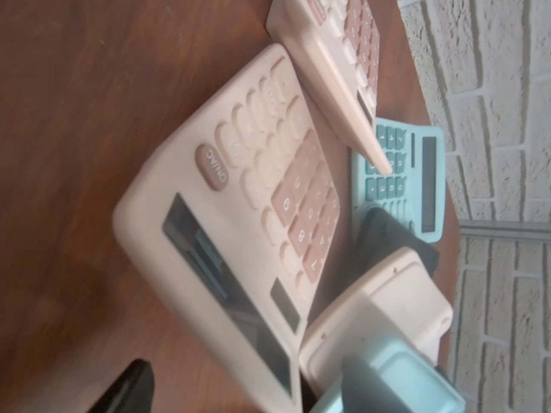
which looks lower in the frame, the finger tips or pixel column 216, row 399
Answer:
Pixel column 216, row 399 is lower in the frame.
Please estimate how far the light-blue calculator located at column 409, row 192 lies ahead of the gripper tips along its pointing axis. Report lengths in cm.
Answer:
Something like 20.2 cm.
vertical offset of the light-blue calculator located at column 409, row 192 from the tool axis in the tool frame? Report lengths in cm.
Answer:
It's 3.2 cm down.
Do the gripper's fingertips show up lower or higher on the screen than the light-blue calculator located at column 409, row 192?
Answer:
The gripper's fingertips are lower in the photo.
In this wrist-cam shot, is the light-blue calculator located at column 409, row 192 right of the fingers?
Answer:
yes
